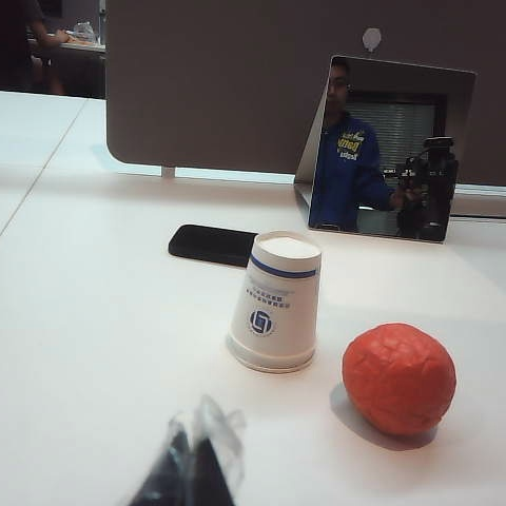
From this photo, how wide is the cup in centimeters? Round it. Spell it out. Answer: six centimetres
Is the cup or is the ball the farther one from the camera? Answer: the cup
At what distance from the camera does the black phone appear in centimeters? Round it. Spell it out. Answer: fifty-six centimetres
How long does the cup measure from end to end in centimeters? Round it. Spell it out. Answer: eleven centimetres
